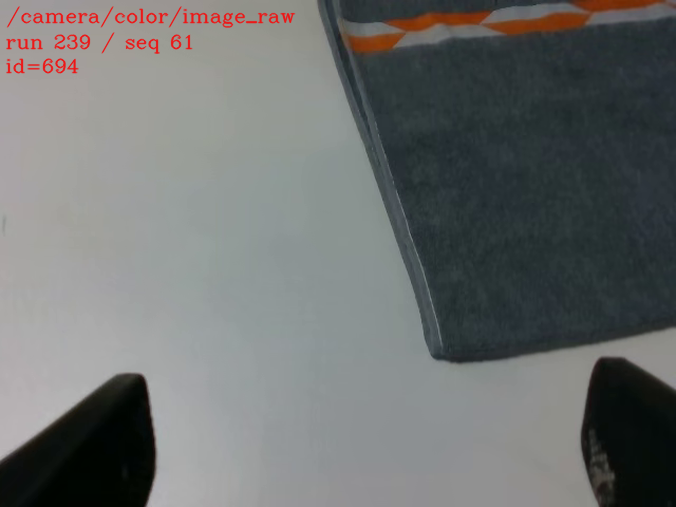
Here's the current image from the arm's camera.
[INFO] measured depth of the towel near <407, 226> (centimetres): 37.9
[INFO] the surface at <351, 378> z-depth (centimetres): 35.8
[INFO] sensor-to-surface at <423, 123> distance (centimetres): 41.3
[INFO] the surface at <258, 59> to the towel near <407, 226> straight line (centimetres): 18.2
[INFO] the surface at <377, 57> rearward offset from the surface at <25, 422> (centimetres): 10.8
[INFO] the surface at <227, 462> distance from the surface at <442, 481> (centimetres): 11.0
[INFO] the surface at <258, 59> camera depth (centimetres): 46.8
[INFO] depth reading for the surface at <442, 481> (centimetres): 33.0
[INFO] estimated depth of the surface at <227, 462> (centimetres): 33.1
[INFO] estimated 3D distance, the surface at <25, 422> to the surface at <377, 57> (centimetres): 31.1
